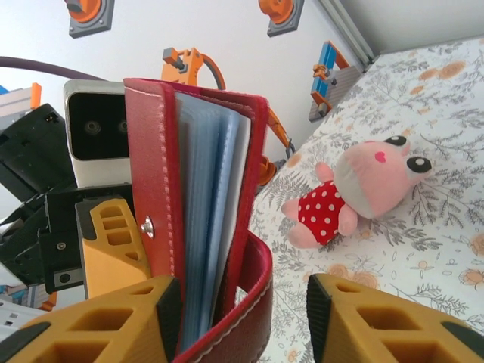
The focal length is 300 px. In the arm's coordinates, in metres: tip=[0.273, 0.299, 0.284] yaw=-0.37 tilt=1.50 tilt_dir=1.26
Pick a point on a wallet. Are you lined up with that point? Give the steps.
Wallet: at (193, 212)
Where the gripper would land if lowered vertically: (244, 289)
Offset right in the picture ≈ 0.006 m (measured in the arm's xy plane; from this camera angle, the point appears left of the landing spot)
Offset up in the picture ≈ 0.008 m
Picture right, in the arm's axes = (cos(yaw), sin(yaw)) = (cos(-0.37), sin(-0.37)) = (0.932, -0.362)
Picture up, in the arm's axes = (-sin(yaw), cos(yaw)) = (0.362, 0.932)
Move = offset right × picture right + offset up × picture up = 0.006 × (0.932, -0.362) + 0.008 × (0.362, 0.932) = (0.008, 0.005) m
Goal = tip + move = (0.273, 0.299) + (0.008, 0.005) = (0.281, 0.304) m
Length of the move = √(0.008² + 0.005²) = 0.009 m
Lined up (within 0.02 m)? 0.009 < 0.02, so yes
